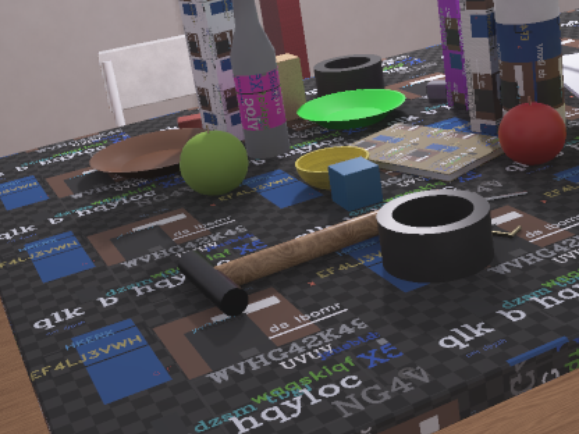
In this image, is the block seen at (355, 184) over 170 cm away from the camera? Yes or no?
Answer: no
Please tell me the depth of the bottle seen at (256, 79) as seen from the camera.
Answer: approx. 117.5 cm
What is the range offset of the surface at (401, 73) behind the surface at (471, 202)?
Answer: approx. 69.5 cm
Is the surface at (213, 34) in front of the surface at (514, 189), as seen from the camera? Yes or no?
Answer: no
